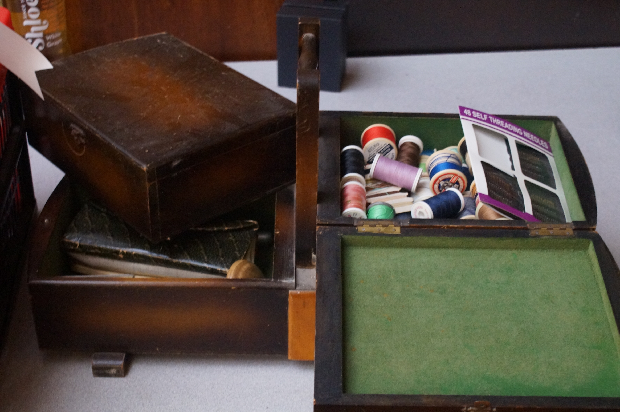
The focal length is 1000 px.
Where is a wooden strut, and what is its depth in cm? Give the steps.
Location: (306, 144)
Edge pixels: (304, 267), (308, 20)
Size in pixels = √((308 − 304)² + (267 − 20)²) = 247 px
Actual size ≈ 18.3 cm
Distance = focal length × actual size / size in pixels = 1000 × 18.3 / 247 = 74.1 cm
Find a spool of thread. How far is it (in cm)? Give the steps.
Location: (439, 206)
Edge pixels: (411, 213), (464, 199)
Size in pixels = √((464 − 411)² + (213 − 199)²) = 55 px
Actual size ≈ 4.4 cm
Distance = focal length × actual size / size in pixels = 1000 × 4.4 / 55 = 80.0 cm
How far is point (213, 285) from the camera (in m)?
0.768
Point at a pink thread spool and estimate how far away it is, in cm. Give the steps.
Location: (395, 172)
Edge pixels: (372, 165), (419, 180)
Size in pixels = √((419 − 372)² + (180 − 165)²) = 49 px
Actual size ≈ 4.2 cm
Distance = focal length × actual size / size in pixels = 1000 × 4.2 / 49 = 85.7 cm
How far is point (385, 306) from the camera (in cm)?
71.5
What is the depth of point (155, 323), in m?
0.789
